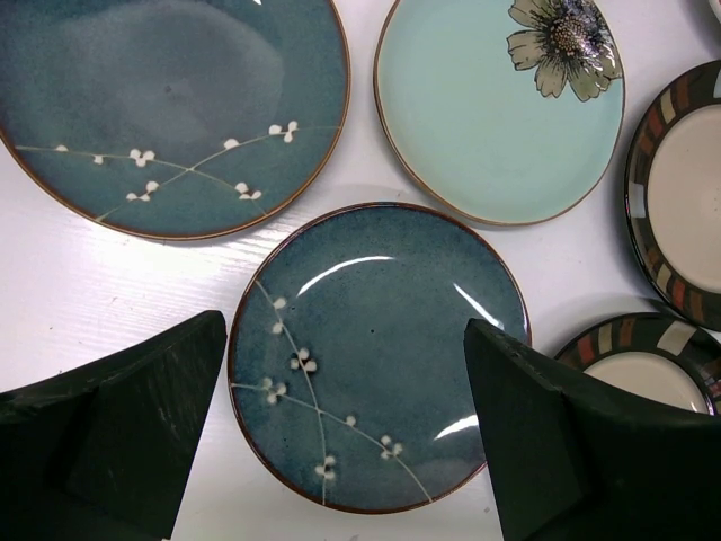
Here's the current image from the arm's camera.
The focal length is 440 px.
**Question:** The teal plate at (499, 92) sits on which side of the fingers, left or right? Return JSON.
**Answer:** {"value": "right"}

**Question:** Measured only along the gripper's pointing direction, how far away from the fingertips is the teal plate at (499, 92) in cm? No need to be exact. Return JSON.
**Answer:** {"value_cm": 23}

